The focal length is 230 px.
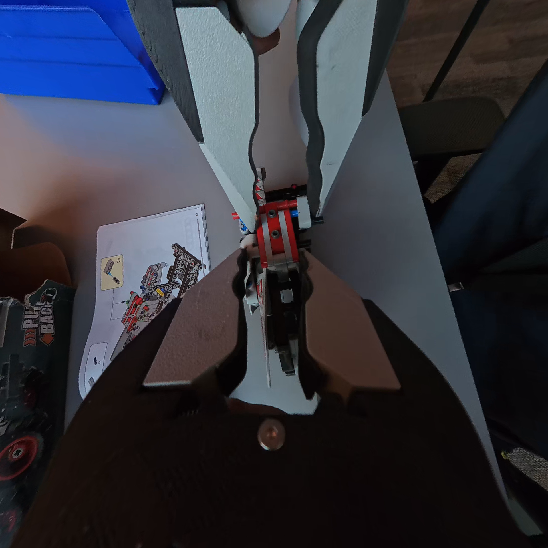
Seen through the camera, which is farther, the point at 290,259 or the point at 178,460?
the point at 290,259

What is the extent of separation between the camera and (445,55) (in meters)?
1.277

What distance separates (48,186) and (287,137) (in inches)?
12.21

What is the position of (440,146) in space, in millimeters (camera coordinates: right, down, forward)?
(246, -189, 341)

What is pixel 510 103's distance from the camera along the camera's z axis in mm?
1175

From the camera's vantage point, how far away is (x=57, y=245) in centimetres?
27.0

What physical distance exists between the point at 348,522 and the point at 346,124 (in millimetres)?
136

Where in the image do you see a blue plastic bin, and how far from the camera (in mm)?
(74, 50), 253 mm

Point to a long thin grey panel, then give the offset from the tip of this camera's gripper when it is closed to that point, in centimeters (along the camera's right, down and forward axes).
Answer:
(265,335), offset (-0.5, 5.5, -0.1)

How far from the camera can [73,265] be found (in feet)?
0.856

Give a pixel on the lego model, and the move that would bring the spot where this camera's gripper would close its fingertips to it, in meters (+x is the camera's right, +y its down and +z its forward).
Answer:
(277, 237), offset (0.002, -0.009, -0.004)

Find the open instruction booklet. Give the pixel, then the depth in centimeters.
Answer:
[148, 267], 25.1 centimeters

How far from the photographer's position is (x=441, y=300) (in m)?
0.215

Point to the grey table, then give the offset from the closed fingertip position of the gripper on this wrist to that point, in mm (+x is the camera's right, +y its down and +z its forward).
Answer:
(118,154), offset (-200, -140, 144)

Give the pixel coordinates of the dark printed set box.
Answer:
(29,356)

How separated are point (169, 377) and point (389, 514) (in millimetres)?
57

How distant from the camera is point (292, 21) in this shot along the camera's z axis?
0.328 metres

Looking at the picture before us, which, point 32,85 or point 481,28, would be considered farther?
point 481,28

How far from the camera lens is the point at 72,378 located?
0.228 metres

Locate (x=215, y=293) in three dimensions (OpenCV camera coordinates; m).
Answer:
(-0.024, 0.008, 0.096)

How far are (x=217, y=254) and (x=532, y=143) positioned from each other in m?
0.289

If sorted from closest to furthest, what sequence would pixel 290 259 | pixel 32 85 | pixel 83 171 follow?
pixel 290 259 → pixel 83 171 → pixel 32 85

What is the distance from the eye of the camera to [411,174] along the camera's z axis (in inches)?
9.89
